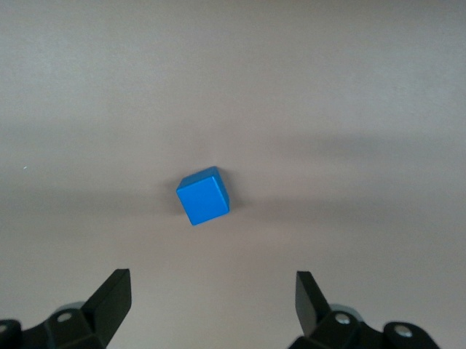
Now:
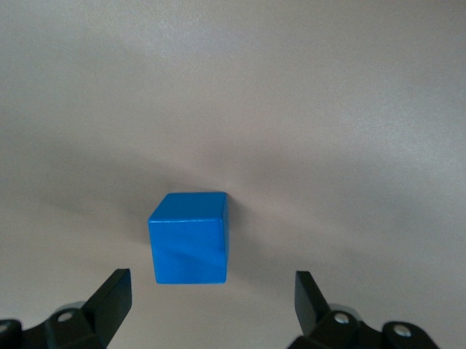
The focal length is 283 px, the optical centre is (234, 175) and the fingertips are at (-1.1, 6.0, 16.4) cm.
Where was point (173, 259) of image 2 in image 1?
[198, 208]
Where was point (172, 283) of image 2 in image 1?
[200, 222]
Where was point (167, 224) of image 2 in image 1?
[188, 188]
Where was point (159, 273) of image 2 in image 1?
[192, 218]
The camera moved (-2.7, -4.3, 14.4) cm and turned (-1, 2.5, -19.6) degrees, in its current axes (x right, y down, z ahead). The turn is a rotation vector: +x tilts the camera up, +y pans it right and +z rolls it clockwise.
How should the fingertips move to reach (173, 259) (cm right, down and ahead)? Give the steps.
Same point in image 1: (198, 208)
Lens distortion: small
Without the rotation = (198, 208) rotated by (1, -2.5, 19.6) degrees = (177, 187)
Parallax in y = 187 − 259 = -72 px
Pixels from centre = 187 − 175 = 12 px
Depth = (focal length × move down − pixels from centre × move ahead) ÷ parallax = (283 × (-4.3) − 12 × 14.4) ÷ (-72) = (-1216.9 − 172.8) ÷ (-72) = -1389.7 ÷ (-72) = 19.3 cm
Right of the camera = (x − centre x) × depth ÷ focal length = (173 − 234) × 19.3 ÷ 283 = -4.2 cm
Down from the camera = (y − centre y) × depth ÷ focal length = (259 − 175) × 19.3 ÷ 283 = 5.7 cm
Offset = (right, down, depth) − fingertips = (-4.2, 5.7, 19.3) − (-1.1, 6.0, 16.4) = (-3.1, -0.3, 2.9) cm
Between the fingers? no
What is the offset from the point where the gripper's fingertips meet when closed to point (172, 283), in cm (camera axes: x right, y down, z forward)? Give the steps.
Same point in image 1: (200, 222)
Lens distortion: small
Without the rotation = (200, 222) rotated by (1, -2.5, 19.6) degrees = (175, 201)
Parallax in y = 201 − 283 = -82 px
Pixels from centre = 201 − 175 = 26 px
Depth = (focal length × move down − pixels from centre × move ahead) ÷ parallax = (283 × (-4.3) − 26 × 14.4) ÷ (-82) = (-1216.9 − 374.4) ÷ (-82) = -1591.3 ÷ (-82) = 19.4 cm
Right of the camera = (x − centre x) × depth ÷ focal length = (172 − 234) × 19.4 ÷ 283 = -4.3 cm
Down from the camera = (y − centre y) × depth ÷ focal length = (283 − 175) × 19.4 ÷ 283 = 7.4 cm
Offset = (right, down, depth) − fingertips = (-4.3, 7.4, 19.4) − (-1.1, 6.0, 16.4) = (-3.2, 1.4, 3.0) cm
Between the fingers? no
